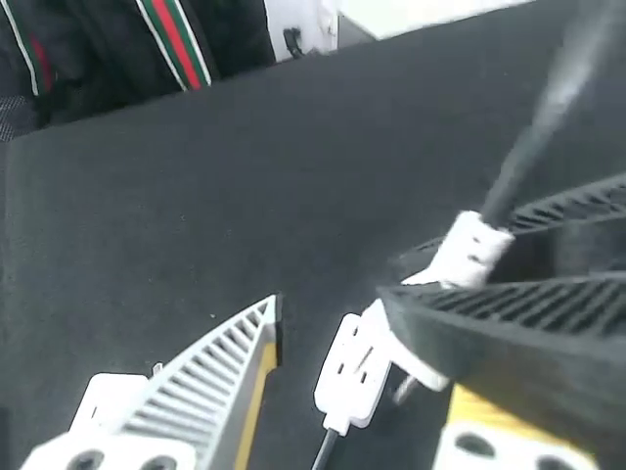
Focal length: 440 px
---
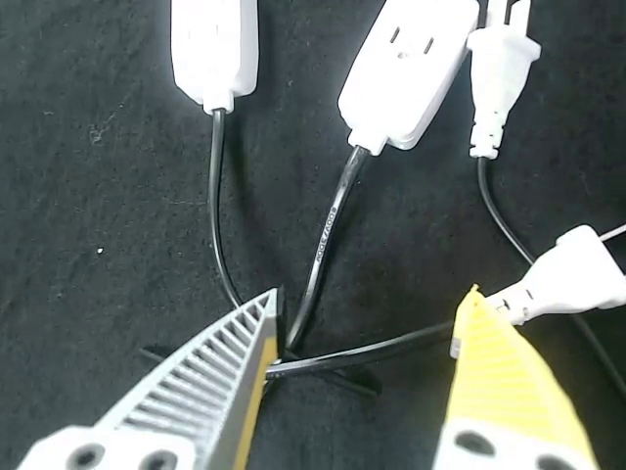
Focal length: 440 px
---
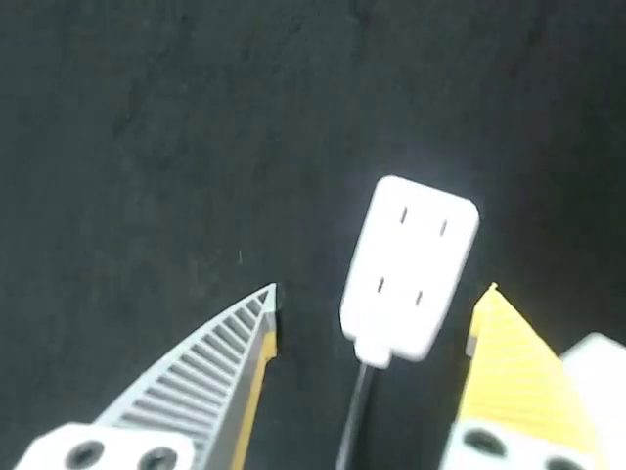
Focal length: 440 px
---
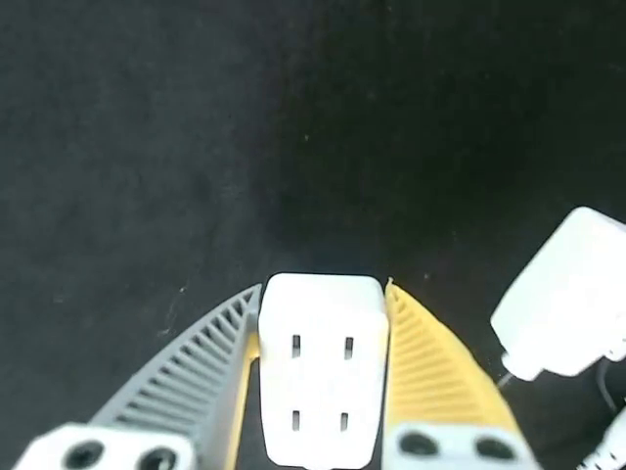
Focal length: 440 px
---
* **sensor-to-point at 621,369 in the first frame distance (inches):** 2
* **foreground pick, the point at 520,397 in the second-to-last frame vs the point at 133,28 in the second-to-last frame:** point at 520,397 in the second-to-last frame
